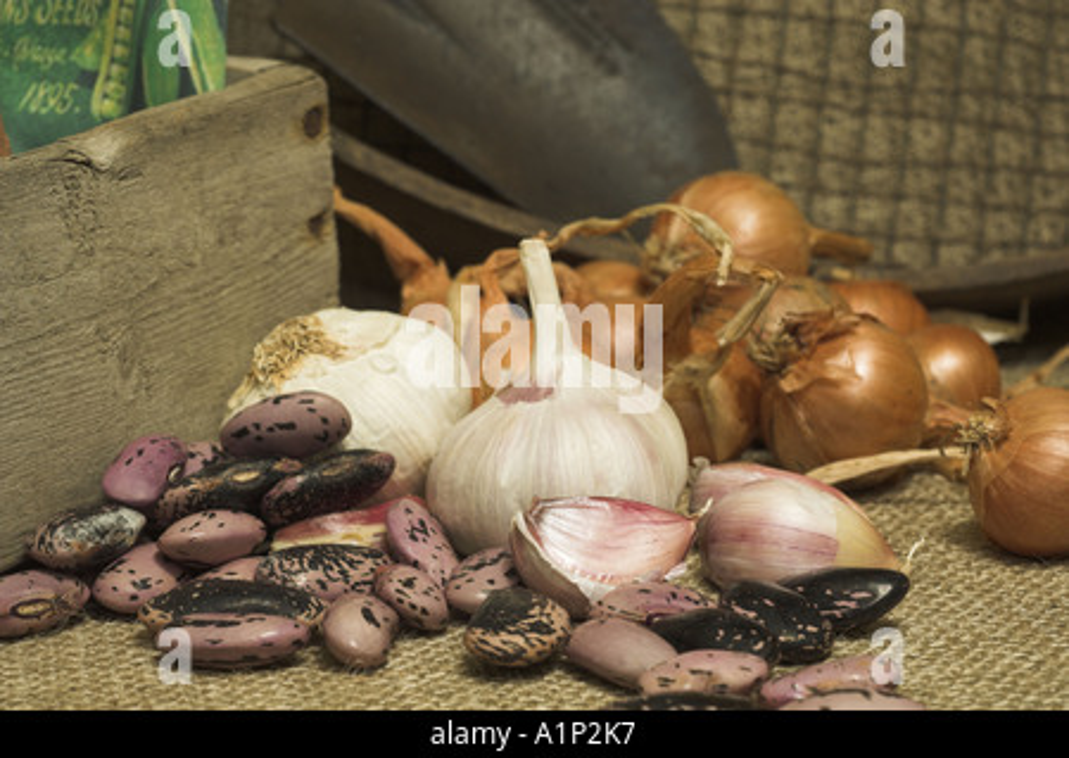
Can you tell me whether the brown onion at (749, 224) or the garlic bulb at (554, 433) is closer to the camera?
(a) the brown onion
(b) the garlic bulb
b

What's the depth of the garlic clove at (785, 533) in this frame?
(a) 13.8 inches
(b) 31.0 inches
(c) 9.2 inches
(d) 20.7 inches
a

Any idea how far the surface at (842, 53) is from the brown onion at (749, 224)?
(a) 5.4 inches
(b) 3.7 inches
a

